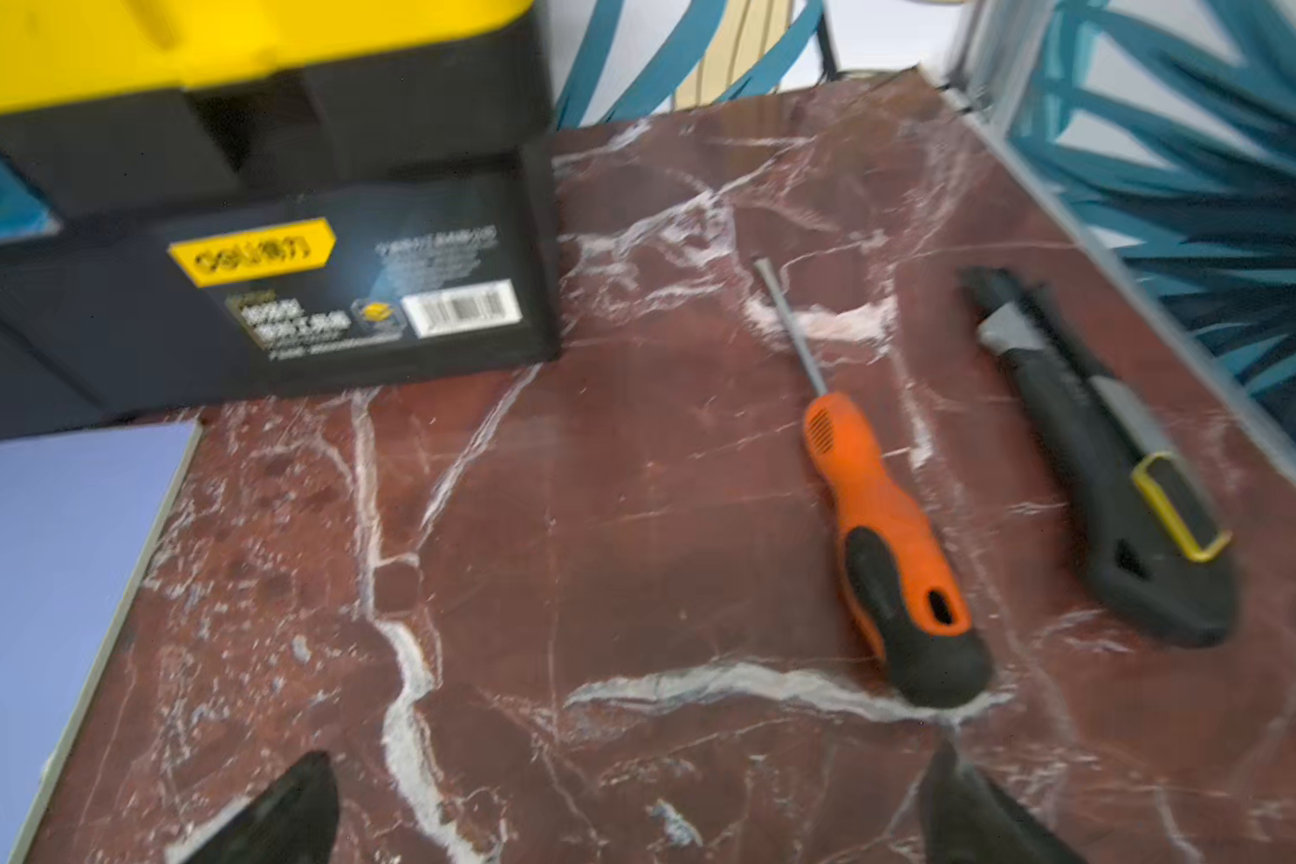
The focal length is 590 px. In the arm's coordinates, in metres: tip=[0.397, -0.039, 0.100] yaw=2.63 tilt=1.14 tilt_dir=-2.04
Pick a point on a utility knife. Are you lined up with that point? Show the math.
Utility knife: at (1107, 463)
Where the gripper would land if lowered straight down: (656, 849)
Error right in the picture ~ 0.149 m
Error up in the picture ~ 0.095 m
Picture right, in the arm's axes = (cos(yaw), sin(yaw)) = (cos(2.63), sin(2.63)) = (-0.872, 0.490)
Picture up, in the arm's axes = (-sin(yaw), cos(yaw)) = (-0.490, -0.872)
Move = error right * picture right + error up * picture up = 0.149 * (-0.872, 0.490) + 0.095 * (-0.490, -0.872) = (-0.176, -0.010) m
New position = tip + move = (0.397, -0.039) + (-0.176, -0.010) = (0.221, -0.049) m
Distance to move = sqrt((-0.176)**2 + (-0.010)**2) = 0.176 m
Lined up (within 0.02 m)? 0.176 >= 0.02, so no
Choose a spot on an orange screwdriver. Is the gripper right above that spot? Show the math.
Orange screwdriver: at (881, 527)
Where the gripper would land if lowered straight down: (656, 849)
Error right in the picture ~ 0.070 m
Error up in the picture ~ 0.072 m
Picture right, in the arm's axes = (cos(yaw), sin(yaw)) = (cos(2.63), sin(2.63)) = (-0.872, 0.490)
Picture up, in the arm's axes = (-sin(yaw), cos(yaw)) = (-0.490, -0.872)
Move = error right * picture right + error up * picture up = 0.070 * (-0.872, 0.490) + 0.072 * (-0.490, -0.872) = (-0.096, -0.028) m
New position = tip + move = (0.397, -0.039) + (-0.096, -0.028) = (0.301, -0.067) m
Distance to move = sqrt((-0.096)**2 + (-0.028)**2) = 0.100 m
Lined up (within 0.02 m)? 0.100 >= 0.02, so no
